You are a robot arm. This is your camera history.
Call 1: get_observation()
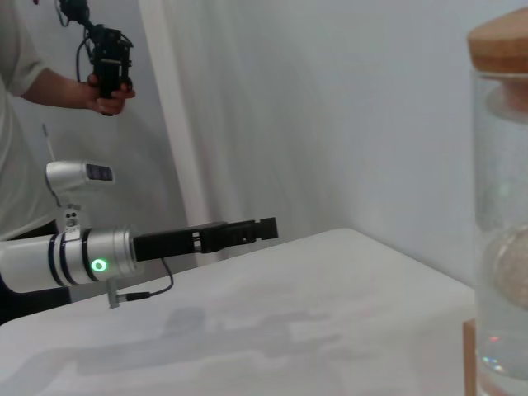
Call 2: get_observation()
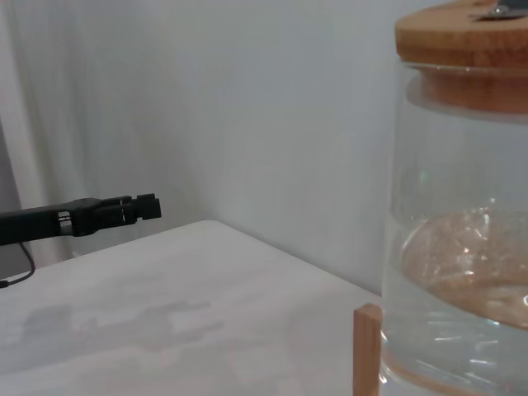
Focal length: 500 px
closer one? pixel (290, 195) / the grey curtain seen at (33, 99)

Looks like pixel (290, 195).

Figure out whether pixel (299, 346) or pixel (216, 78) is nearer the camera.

Looks like pixel (299, 346).

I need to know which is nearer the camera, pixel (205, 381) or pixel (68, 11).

Going with pixel (205, 381).

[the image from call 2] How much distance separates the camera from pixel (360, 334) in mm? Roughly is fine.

Approximately 341 mm.

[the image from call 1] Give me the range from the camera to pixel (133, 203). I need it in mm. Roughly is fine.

The camera is 1727 mm from pixel (133, 203).

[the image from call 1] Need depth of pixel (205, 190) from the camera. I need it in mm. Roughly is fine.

Roughly 1750 mm.

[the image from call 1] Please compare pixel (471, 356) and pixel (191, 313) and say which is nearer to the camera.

Pixel (471, 356) is closest.

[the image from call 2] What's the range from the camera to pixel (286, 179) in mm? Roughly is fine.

745 mm.

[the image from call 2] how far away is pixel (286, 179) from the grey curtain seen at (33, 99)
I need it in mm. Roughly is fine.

Roughly 1059 mm.

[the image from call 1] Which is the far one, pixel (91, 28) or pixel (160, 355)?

Pixel (91, 28) is farther.

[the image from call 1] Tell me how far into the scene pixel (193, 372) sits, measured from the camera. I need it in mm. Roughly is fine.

Around 594 mm.

